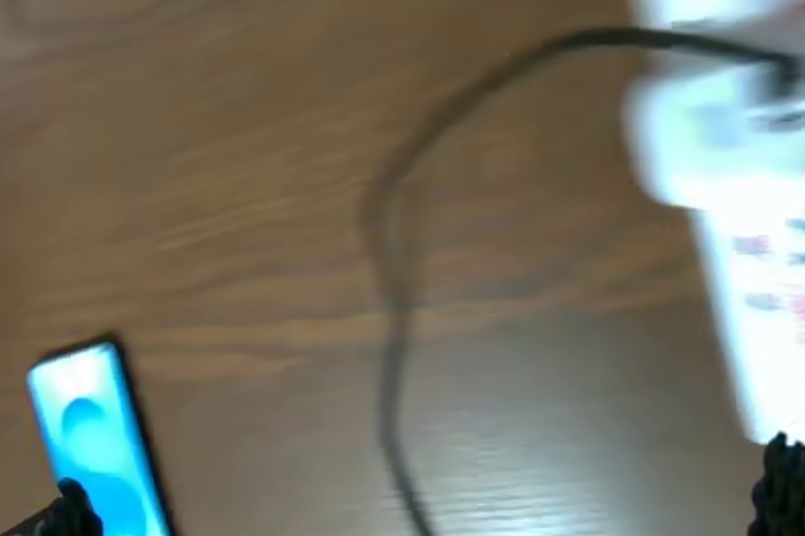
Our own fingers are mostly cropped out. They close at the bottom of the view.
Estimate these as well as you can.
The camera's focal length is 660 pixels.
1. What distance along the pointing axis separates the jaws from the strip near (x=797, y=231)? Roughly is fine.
Roughly 16 cm.
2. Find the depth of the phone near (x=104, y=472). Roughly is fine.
Roughly 39 cm.
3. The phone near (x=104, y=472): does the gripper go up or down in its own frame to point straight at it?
Down.
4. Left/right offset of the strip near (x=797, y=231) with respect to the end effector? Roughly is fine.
Right 15 cm.
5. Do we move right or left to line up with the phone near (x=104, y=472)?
Left.
